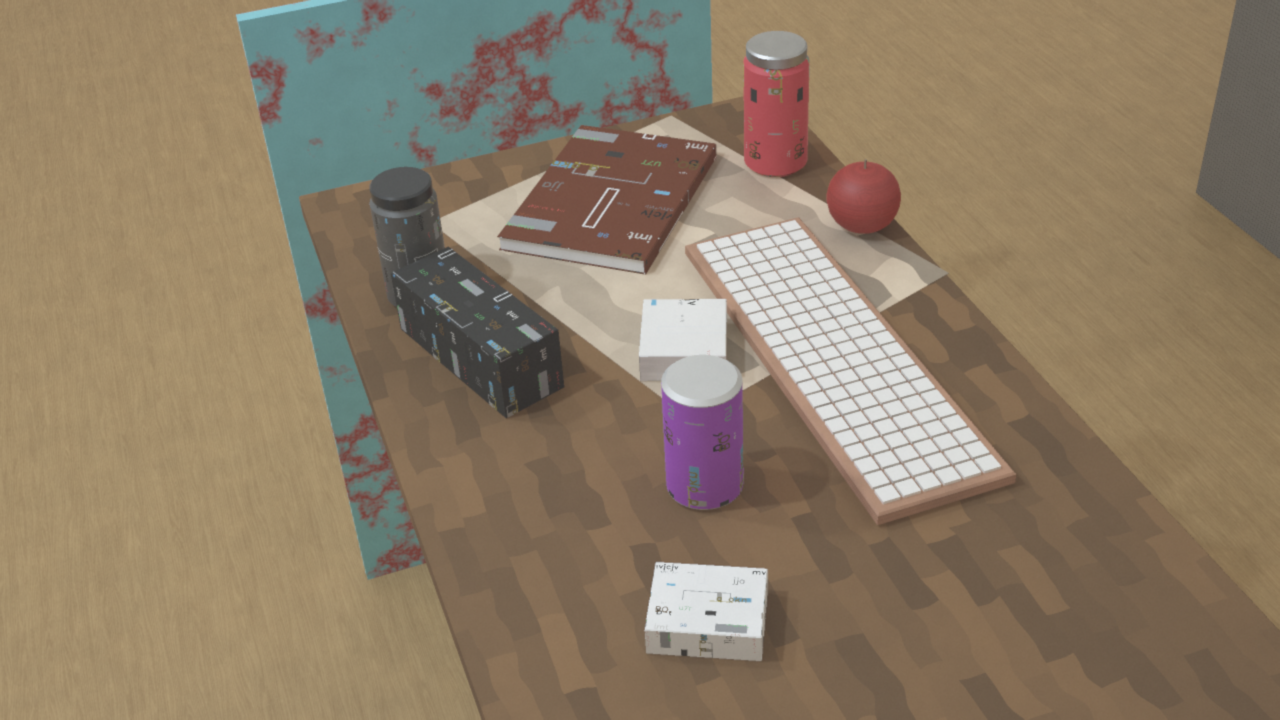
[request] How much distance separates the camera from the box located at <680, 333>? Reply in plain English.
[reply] Maybe 1.42 m.
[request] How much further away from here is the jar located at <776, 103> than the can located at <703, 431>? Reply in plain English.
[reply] It's 0.40 m deeper.
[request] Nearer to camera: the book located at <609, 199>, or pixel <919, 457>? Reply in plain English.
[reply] Pixel <919, 457>, I think.
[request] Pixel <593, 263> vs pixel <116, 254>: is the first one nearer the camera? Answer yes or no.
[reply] Yes
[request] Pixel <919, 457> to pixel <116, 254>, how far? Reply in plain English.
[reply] It comes to 2.33 m.
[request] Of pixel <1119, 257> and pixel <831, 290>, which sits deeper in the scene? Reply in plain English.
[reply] It would be pixel <1119, 257>.
